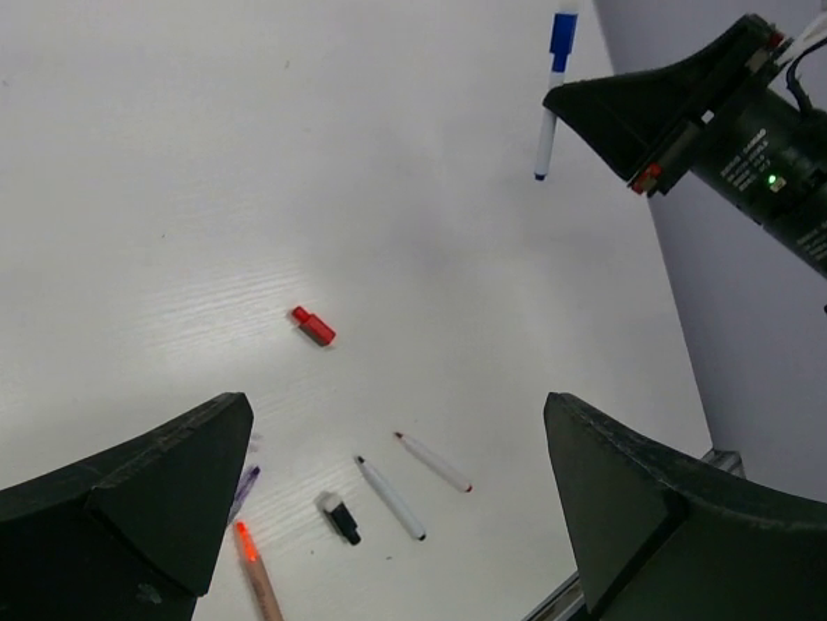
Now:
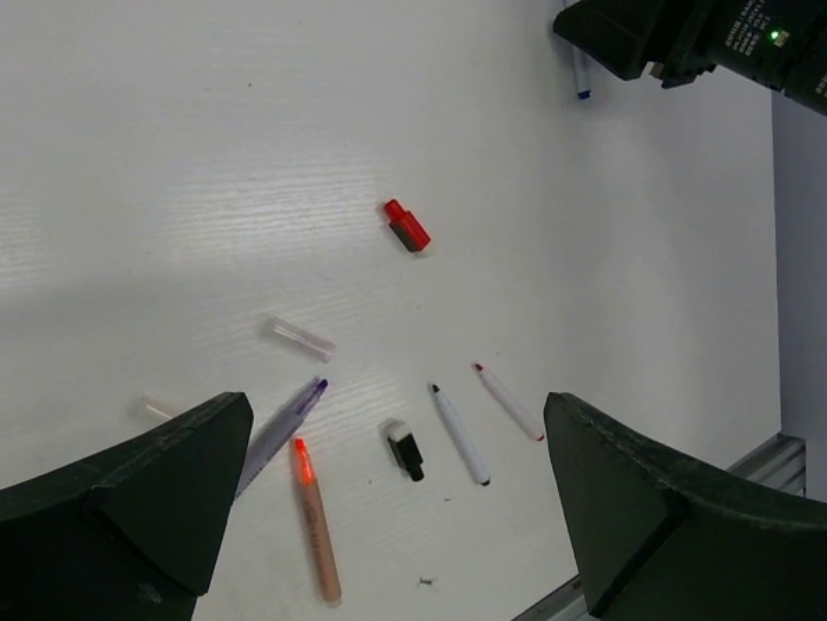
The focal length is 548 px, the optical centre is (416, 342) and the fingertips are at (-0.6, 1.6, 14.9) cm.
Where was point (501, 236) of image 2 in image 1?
[401, 320]
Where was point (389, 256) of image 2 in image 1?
[302, 353]
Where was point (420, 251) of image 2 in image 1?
[328, 345]
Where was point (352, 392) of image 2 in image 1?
[284, 474]
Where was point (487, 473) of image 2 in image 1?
[422, 529]
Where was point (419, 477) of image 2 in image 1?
[356, 541]
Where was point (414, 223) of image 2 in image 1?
[319, 323]
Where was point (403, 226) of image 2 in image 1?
[309, 327]
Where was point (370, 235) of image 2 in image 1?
[282, 338]
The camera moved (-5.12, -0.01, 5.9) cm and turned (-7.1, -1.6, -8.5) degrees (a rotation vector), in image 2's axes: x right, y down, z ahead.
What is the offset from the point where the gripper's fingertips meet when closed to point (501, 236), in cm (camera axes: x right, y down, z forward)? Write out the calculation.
Match in image 1: (401, 320)
Lens distortion: small
Without the rotation = (401, 320) rotated by (7.1, 1.6, 8.5) degrees = (425, 251)
Parallax in x = 425 - 501 = -76 px
Pixels from centre = 425 - 416 = 9 px
Depth = (focal length * move right - pixels from centre * move ahead) / parallax = (548 * (-5.12) - 9 * 5.9) / (-76) = (-2805.76 - 53.1) / (-76) = -2858.86 / (-76) = 37.6 cm
Right of the camera = (x - centre x) * depth / focal length = (501 - 416) * 37.6 / 548 = 5.8 cm
Down from the camera = (y - centre y) * depth / focal length = (236 - 342) * 37.6 / 548 = -7.3 cm
Offset = (right, down, depth) - fingertips = (5.8, -7.3, 37.6) - (-0.6, 1.6, 14.9) = (6.4, -8.9, 22.7) cm
Between the fingers? no
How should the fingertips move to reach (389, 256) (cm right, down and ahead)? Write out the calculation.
Match in image 1: (302, 353)
Lens distortion: small
Without the rotation = (302, 353) rotated by (7.1, 1.6, 8.5) degrees = (322, 269)
Parallax in x = 322 - 389 = -67 px
Pixels from centre = 322 - 416 = -94 px
Depth = (focal length * move right - pixels from centre * move ahead) / parallax = (548 * (-5.12) - (-94) * 5.9) / (-67) = (-2805.76 - (-554.6)) / (-67) = -2251.16 / (-67) = 33.6 cm
Right of the camera = (x - centre x) * depth / focal length = (389 - 416) * 33.6 / 548 = -1.7 cm
Down from the camera = (y - centre y) * depth / focal length = (256 - 342) * 33.6 / 548 = -5.3 cm
Offset = (right, down, depth) - fingertips = (-1.7, -5.3, 33.6) - (-0.6, 1.6, 14.9) = (-1.1, -6.9, 18.7) cm
Between the fingers? no
